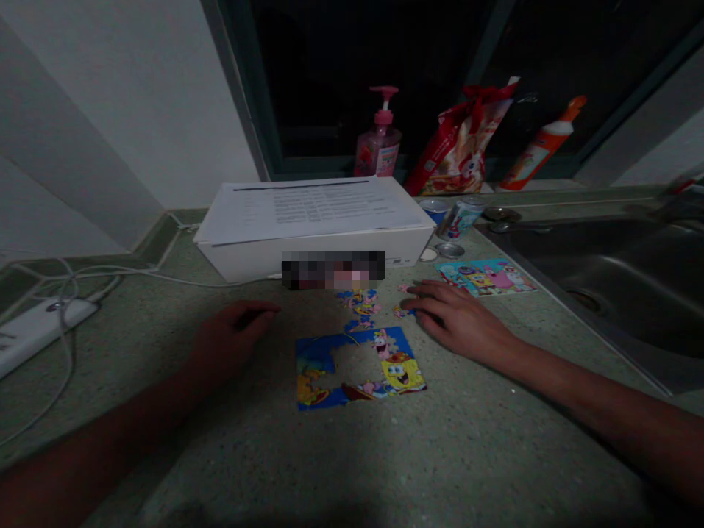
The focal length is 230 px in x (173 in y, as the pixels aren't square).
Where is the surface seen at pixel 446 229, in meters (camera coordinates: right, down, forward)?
(0.204, -0.099, 0.500)

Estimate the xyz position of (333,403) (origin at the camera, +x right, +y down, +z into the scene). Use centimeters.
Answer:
(-2.1, 21.0, 26.0)

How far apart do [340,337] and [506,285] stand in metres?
0.31

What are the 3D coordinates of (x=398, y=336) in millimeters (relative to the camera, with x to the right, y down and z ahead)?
(66, 136, 329)

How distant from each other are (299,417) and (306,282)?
0.702 feet

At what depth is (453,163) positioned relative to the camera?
48.9cm

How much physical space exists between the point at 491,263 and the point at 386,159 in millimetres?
356

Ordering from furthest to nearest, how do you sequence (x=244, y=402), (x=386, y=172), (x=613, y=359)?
(x=386, y=172)
(x=613, y=359)
(x=244, y=402)

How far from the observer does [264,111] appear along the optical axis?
1.507 feet

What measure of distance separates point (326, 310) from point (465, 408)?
8.94 inches

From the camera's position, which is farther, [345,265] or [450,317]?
[345,265]

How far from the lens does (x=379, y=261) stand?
373 mm

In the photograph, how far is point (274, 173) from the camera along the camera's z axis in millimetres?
552

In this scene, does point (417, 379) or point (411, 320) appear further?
point (411, 320)

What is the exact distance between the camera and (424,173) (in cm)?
54.2

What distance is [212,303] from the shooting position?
0.36 m

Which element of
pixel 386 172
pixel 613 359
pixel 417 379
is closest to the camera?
pixel 417 379

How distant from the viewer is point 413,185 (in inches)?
23.74

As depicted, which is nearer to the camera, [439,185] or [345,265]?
[345,265]

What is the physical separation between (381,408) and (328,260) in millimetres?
254

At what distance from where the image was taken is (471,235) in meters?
0.52

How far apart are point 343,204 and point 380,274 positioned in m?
0.17

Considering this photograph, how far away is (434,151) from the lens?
496 millimetres
